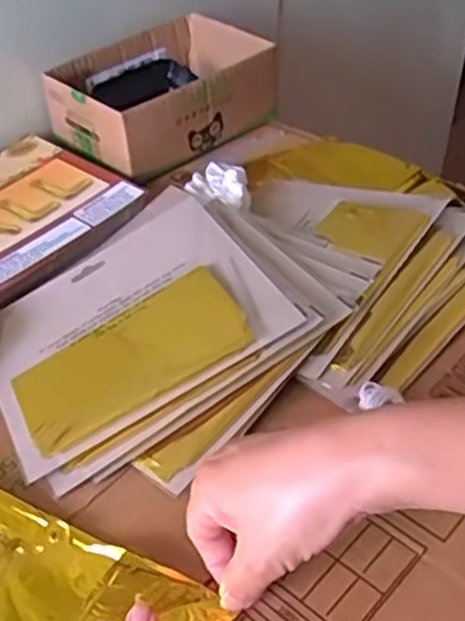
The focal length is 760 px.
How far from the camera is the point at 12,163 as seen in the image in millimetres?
699

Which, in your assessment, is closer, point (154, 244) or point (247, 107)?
point (154, 244)

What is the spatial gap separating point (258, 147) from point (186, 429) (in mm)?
371

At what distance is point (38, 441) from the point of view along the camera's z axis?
0.46 m

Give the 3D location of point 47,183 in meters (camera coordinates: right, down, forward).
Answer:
(-0.164, -0.111, 0.668)

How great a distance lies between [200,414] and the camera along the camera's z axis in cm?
45.6

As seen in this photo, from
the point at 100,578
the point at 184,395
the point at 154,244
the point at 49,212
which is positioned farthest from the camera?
the point at 49,212

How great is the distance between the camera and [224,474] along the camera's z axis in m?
0.35

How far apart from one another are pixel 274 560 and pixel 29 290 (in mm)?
315

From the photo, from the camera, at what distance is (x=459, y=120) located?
1828 millimetres

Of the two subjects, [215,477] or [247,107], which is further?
[247,107]

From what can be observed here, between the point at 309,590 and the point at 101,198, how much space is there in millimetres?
384

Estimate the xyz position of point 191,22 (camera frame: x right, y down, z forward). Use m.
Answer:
(-0.043, -0.293, 0.801)

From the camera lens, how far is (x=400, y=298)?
535 mm

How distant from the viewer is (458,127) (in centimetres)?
184.8

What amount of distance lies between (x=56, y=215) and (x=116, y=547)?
321 millimetres

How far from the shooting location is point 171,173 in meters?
0.71

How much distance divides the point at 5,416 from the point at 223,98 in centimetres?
37.8

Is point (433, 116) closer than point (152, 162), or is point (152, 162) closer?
point (152, 162)

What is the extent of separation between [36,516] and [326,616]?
17.0 centimetres

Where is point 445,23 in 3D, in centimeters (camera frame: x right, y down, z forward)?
(40.9, -55.2, 155.1)

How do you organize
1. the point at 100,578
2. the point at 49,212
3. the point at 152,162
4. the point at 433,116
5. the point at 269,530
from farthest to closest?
1. the point at 433,116
2. the point at 152,162
3. the point at 49,212
4. the point at 100,578
5. the point at 269,530

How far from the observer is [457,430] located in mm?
321
